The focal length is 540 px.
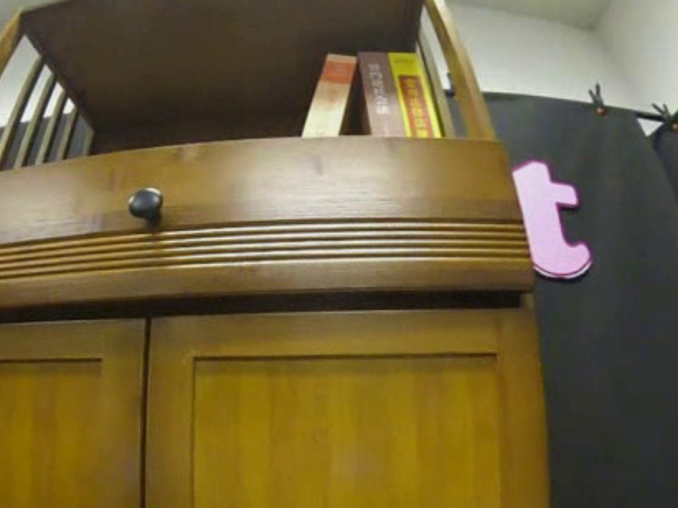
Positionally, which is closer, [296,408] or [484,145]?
[296,408]

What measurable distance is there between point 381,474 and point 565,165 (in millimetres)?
1037

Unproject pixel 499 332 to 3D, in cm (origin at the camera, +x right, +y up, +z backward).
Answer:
(11.4, -5.9, -35.9)

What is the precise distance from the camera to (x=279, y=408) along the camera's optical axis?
0.335 m

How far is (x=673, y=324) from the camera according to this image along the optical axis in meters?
0.942

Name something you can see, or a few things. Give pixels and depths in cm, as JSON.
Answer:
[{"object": "round knob", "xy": [145, 203], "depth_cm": 38.4}]

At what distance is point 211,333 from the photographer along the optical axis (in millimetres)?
360

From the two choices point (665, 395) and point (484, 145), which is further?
point (665, 395)

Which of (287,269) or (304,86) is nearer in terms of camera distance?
(287,269)

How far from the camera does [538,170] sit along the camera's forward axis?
3.656 ft

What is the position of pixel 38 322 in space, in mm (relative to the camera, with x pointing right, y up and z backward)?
(-236, -52, -365)

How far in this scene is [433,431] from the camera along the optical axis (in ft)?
1.073

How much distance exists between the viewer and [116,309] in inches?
14.80

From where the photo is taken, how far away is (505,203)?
41.5cm

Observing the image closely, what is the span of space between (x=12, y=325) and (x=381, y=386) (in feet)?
0.967

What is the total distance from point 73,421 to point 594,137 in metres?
1.284

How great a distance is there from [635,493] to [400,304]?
0.791 metres

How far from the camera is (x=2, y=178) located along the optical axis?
425 millimetres
